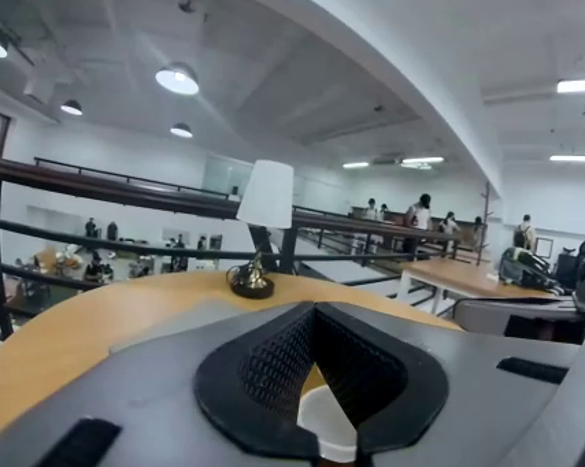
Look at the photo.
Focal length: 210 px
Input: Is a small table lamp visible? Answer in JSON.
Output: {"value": true}
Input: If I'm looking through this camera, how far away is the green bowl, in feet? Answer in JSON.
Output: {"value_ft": null}
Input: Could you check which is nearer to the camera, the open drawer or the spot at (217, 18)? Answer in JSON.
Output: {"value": null}
